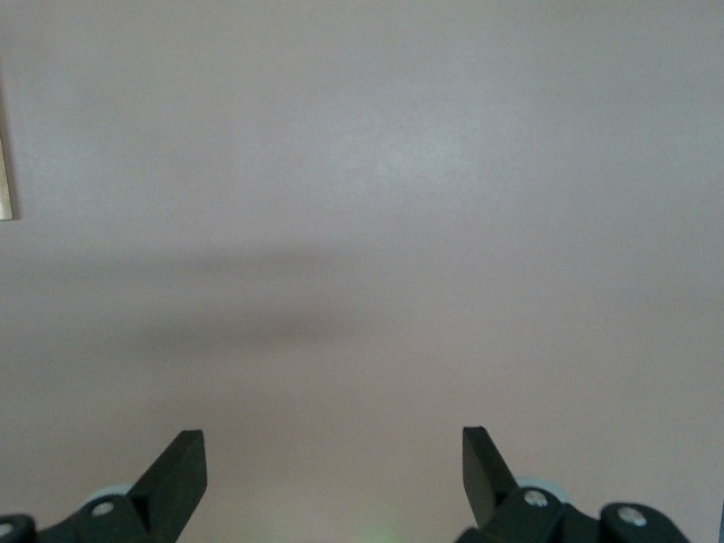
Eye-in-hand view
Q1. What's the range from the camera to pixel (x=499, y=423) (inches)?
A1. approximately 26.4 inches

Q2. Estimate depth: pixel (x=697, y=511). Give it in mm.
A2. approximately 716 millimeters

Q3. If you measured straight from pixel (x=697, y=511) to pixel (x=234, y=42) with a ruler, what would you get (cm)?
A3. approximately 100.4 centimeters

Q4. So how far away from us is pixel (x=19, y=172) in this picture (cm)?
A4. approximately 57.3 centimeters

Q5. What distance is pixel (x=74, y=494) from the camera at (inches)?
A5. approximately 25.9 inches

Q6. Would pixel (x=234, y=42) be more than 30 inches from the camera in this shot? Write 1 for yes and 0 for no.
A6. 0

